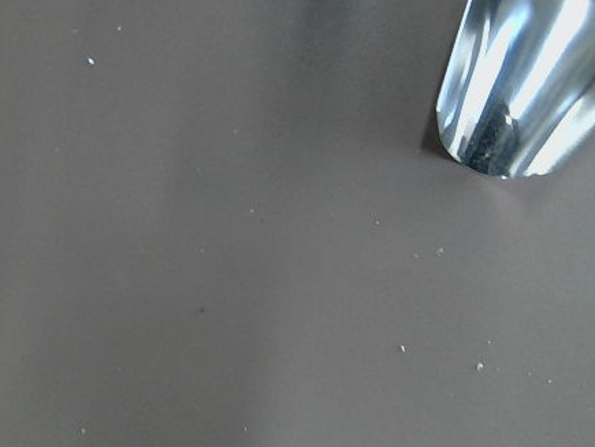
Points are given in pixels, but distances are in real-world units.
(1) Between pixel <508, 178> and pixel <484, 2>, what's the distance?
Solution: 3.5 inches
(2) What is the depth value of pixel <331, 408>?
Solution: 13.0 inches
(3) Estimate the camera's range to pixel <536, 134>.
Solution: 12.7 inches
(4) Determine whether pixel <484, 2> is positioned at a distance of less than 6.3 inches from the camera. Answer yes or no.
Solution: No
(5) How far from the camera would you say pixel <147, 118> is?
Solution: 13.3 inches
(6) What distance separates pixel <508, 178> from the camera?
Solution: 13.0 inches
